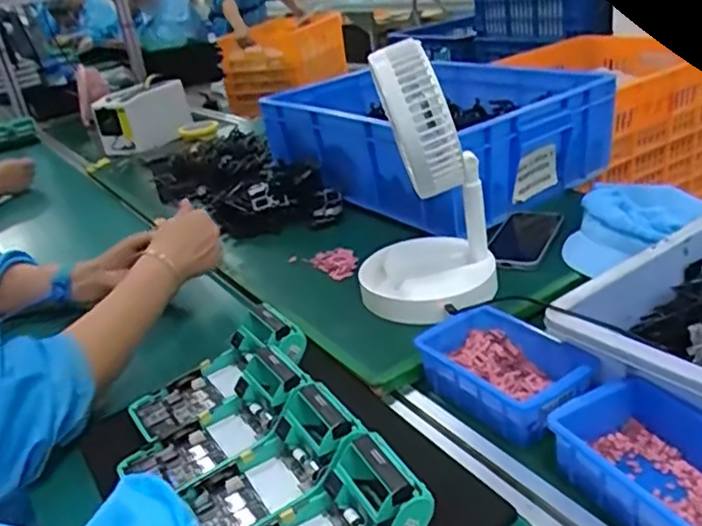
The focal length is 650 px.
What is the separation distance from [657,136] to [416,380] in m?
0.904

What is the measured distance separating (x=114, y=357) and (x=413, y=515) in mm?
447

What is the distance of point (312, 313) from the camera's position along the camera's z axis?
78.4 centimetres

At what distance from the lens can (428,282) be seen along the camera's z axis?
0.730m

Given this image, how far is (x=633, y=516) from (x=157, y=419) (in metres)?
0.413

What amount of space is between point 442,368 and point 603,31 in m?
1.197

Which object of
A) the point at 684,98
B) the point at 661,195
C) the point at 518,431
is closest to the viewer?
the point at 518,431

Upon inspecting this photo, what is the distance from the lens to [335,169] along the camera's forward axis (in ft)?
3.270

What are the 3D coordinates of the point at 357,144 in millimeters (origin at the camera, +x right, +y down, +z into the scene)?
(9, -168, 922)

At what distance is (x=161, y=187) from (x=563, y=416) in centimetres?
86.5

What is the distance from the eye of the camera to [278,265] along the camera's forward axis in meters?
0.912

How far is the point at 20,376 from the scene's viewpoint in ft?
1.877

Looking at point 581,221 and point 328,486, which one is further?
point 581,221

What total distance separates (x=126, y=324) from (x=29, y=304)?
20.4 centimetres

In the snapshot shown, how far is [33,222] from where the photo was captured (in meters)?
1.258

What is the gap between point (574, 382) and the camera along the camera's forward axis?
0.533 meters

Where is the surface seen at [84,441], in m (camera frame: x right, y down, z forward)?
(-0.258, 0.172, 0.627)

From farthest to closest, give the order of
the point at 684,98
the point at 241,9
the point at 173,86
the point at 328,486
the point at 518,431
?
1. the point at 241,9
2. the point at 173,86
3. the point at 684,98
4. the point at 518,431
5. the point at 328,486

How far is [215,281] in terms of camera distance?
824 millimetres

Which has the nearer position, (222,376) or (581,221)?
(222,376)

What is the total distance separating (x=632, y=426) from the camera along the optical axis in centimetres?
53.3

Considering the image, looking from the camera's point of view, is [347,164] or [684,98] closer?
[347,164]

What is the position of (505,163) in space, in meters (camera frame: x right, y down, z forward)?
(0.194, -0.126, 0.815)
